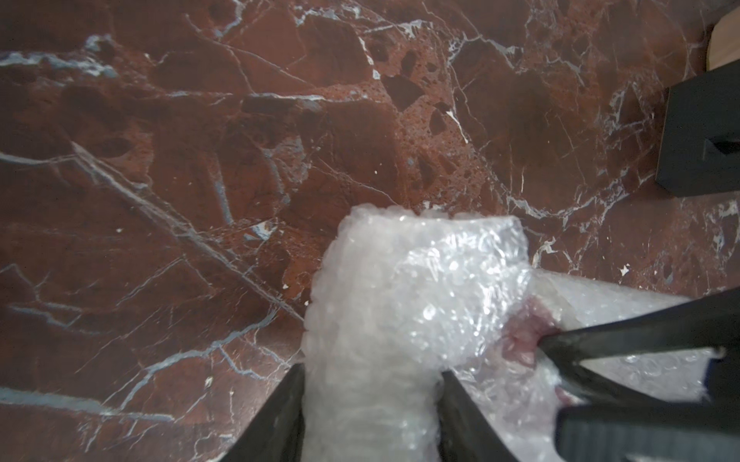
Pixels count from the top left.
When you look at this picture and think about how far things are from the camera, which would you say is nearer, pixel (661, 131) or pixel (209, 147)? Answer: Of pixel (661, 131) and pixel (209, 147), the shallower in depth is pixel (209, 147).
How much distance separates the camera from pixel (581, 25)? Answer: Pixel (581, 25) sits 0.247 m from the camera.
0.09 m — is pixel (459, 39) closer than that to the camera? (Y/N) Answer: N
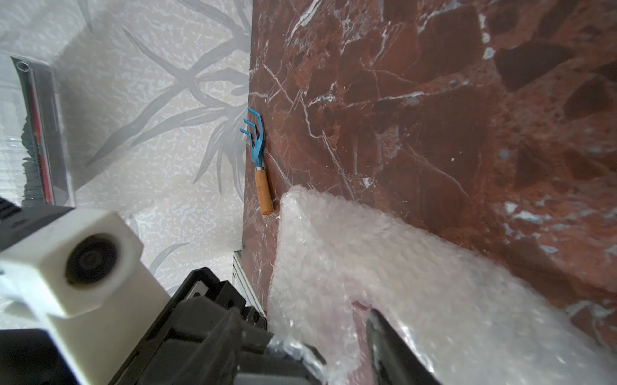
When you look at this picture and think about how far things are from the camera, which would you say is nearer, pixel (396, 81) or pixel (102, 82)? Answer: Of pixel (396, 81) and pixel (102, 82), the shallower in depth is pixel (396, 81).
How much distance separates the camera from pixel (261, 118)? Answer: Pixel (261, 118) sits 0.429 m from the camera.
0.3 m — is pixel (221, 181) closer than that to the camera? (Y/N) Answer: N
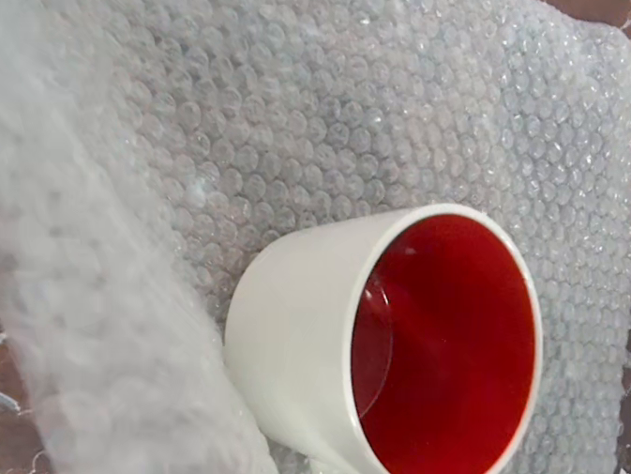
When you look at this picture and think about how far things are from the camera, which would you say is nearer, the mug near (307, 339) or the bubble wrap near (268, 65)? Answer: Of the mug near (307, 339) and the bubble wrap near (268, 65), the shallower in depth is the mug.
How much distance separates the camera from pixel (430, 251)? Answer: Pixel (430, 251) sits 0.226 m from the camera.
0.7 m — is pixel (583, 463) closer than that to the camera? (Y/N) Answer: Y
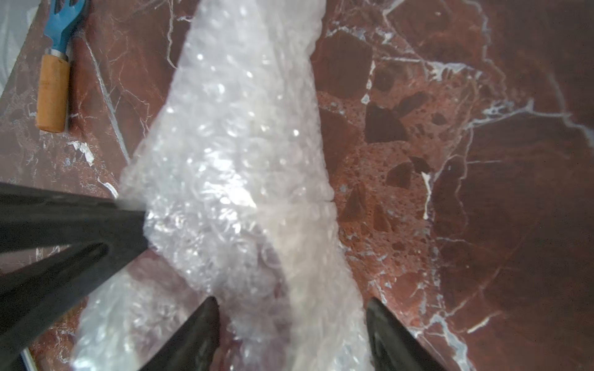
When you look at this picture and think about how far things are from the camera, which would you say is nearer, pixel (528, 133) or pixel (87, 94)? Answer: Of pixel (528, 133) and pixel (87, 94), the shallower in depth is pixel (528, 133).
How much distance separates the camera from pixel (441, 273)? Answer: Pixel (441, 273) sits 0.124 m from the camera.
0.076 m — is pixel (518, 40) closer than that to the camera? (Y/N) Answer: N
